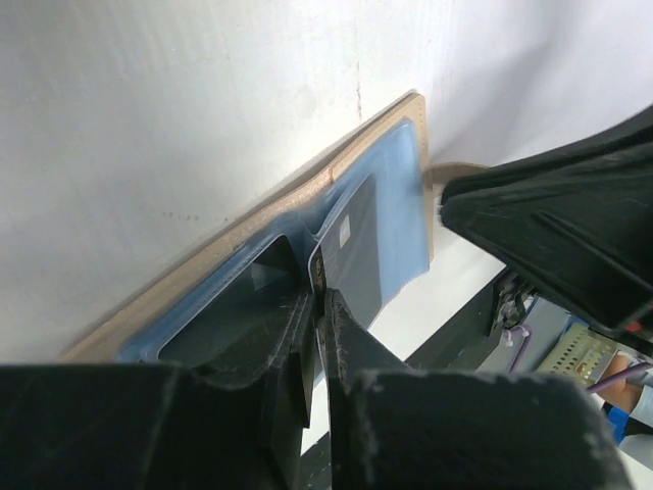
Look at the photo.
Is it the case that the flat tan card holder located at x=400, y=194 is closer to the camera than the surface at x=637, y=29? Reply YES or NO.
YES.

If you measured straight from the flat tan card holder located at x=400, y=194 to the thin dark card located at x=347, y=240 with a ruler, what would you get?
0.039 m.

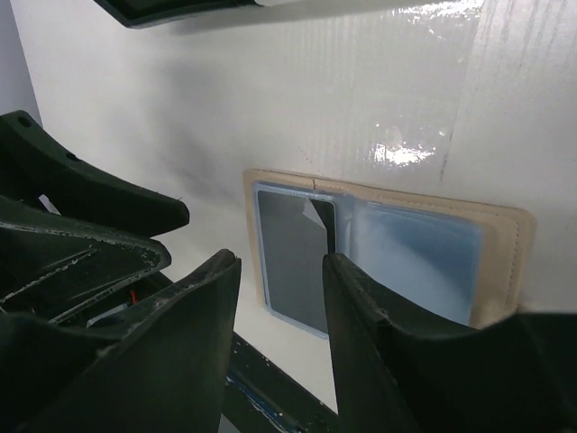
Is it the case that the surface at x=285, y=264 is closer to the camera than the card holder located at x=406, y=248? Reply YES or NO.
NO.

If you measured straight from the surface at x=172, y=221 to the card holder located at x=406, y=248 with a ruler, what would you get?
0.143 m.

